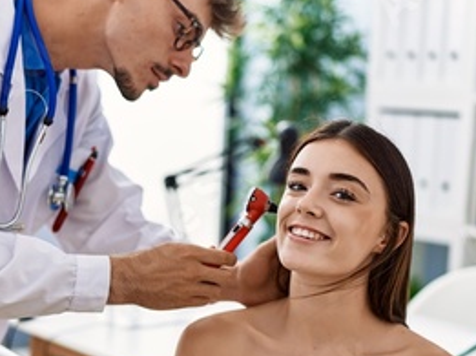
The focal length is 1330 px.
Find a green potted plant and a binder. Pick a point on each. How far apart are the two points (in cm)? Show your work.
Green potted plant: at (298, 50), depth ≈ 374.6 cm
Binder: at (445, 165), depth ≈ 341.3 cm
Gap in the image plane ≈ 49.3 cm
Depth gap = 374.6 - 341.3 = 33.3 cm
Total distance = √(gap in the image plane² + depth gap²) = √(49.3² + 33.3²) = 59.5 cm
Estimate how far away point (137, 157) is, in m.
3.811
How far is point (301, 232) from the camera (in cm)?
202.4
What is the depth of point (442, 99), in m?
3.397
